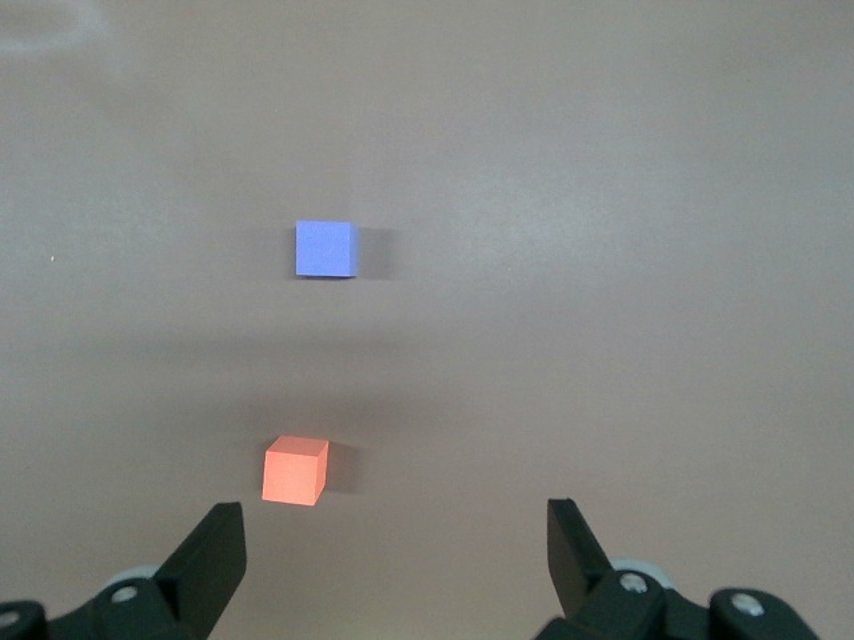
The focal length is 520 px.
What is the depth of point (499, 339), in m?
0.632
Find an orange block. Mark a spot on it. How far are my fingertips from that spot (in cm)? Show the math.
Where the fingertips would meet: at (396, 510), depth ≈ 16.4 cm
Orange block: at (295, 460), depth ≈ 59.1 cm
Ahead = object depth - fingertip depth = 59.1 - 16.4 = 42.7 cm
Right of the fingertips ≈ -14.4 cm
Down from the fingertips ≈ 9.9 cm
Straight-line distance = √(ahead² + right² + down²) = √(42.7² + (-14.4)² + 9.9²) = 46.1 cm
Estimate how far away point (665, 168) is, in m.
0.605
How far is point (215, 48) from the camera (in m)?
0.600
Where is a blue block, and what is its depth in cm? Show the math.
Pixel: (327, 246)
Opposite edges: (296, 249), (358, 249)
Size in the image = 358 - 296 = 62 px
True size ≈ 6.7 cm
Depth = focal length × true size / size in the image = 520 × 6.7 / 62 = 56.2 cm
